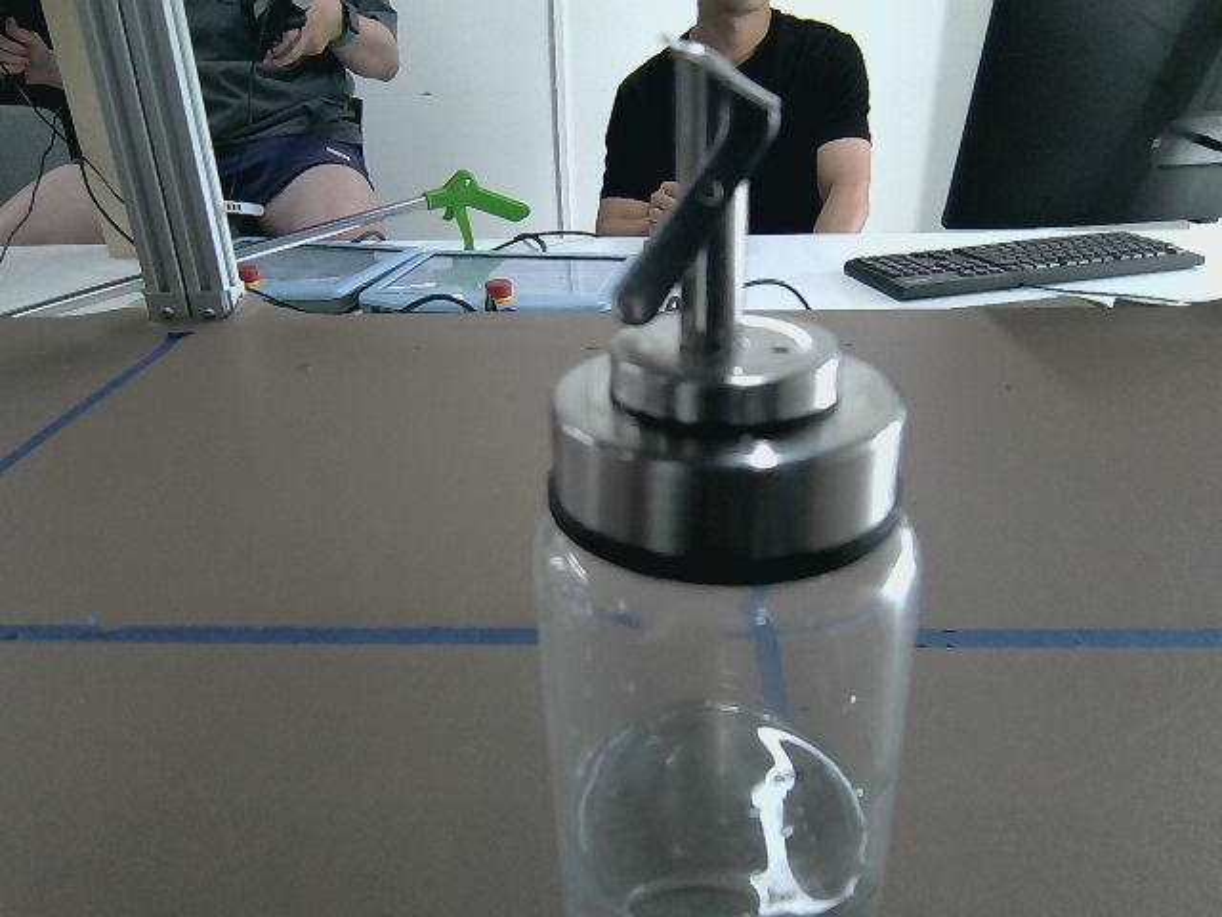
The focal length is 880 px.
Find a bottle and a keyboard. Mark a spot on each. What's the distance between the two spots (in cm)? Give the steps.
Bottle: pixel (728, 572), depth ≈ 11.2 cm
Keyboard: pixel (1093, 256), depth ≈ 111.5 cm
Difference in the image plane ≈ 64.9 cm
Depth difference = 111.5 - 11.2 = 100.3 cm
Total distance = √(difference in the image plane² + depth difference²) = √(64.9² + 100.3²) = 119.5 cm
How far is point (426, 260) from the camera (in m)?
1.125
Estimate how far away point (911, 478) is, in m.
0.447
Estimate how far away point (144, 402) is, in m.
0.551
